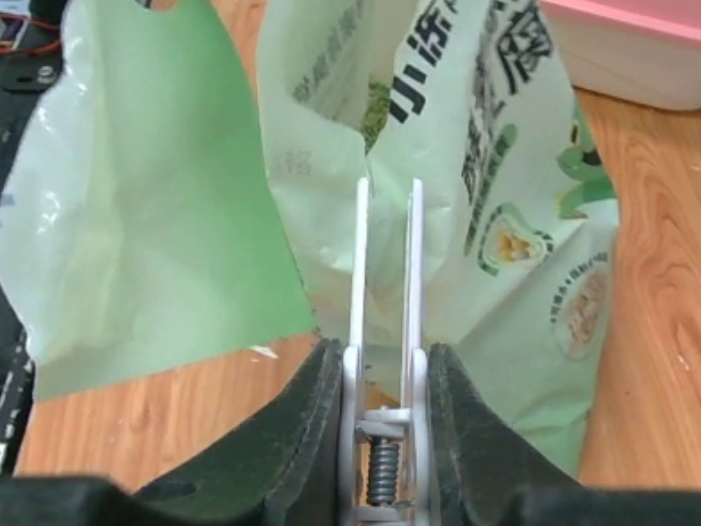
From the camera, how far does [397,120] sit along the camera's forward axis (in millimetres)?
176

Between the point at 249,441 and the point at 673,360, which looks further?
the point at 673,360

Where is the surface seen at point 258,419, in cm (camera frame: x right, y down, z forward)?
(-1.3, 2.3, 10.3)

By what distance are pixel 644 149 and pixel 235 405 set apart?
0.331 m

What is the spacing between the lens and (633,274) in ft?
1.352

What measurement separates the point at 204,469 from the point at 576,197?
0.191m

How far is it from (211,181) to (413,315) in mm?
89

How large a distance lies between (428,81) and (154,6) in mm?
499

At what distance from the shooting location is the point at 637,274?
1.352ft

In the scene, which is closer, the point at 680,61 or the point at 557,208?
the point at 557,208

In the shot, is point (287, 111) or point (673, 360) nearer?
point (287, 111)

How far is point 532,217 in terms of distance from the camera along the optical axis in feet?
0.757

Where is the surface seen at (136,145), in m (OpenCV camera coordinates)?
(-0.059, -0.033, 0.200)

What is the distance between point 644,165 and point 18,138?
0.433m

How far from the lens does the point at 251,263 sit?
227 mm

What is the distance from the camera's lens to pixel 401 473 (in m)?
0.130

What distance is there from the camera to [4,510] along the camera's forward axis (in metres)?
0.035

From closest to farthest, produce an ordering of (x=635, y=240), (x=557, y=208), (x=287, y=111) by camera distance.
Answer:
(x=287, y=111) → (x=557, y=208) → (x=635, y=240)

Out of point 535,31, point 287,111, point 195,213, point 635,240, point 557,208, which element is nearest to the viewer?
point 287,111

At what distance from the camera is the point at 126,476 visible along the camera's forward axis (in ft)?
1.142

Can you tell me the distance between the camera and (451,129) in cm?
17.7

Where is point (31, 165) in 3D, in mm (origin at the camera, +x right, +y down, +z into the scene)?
(-82, -25, 189)

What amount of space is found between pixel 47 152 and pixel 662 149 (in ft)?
1.386
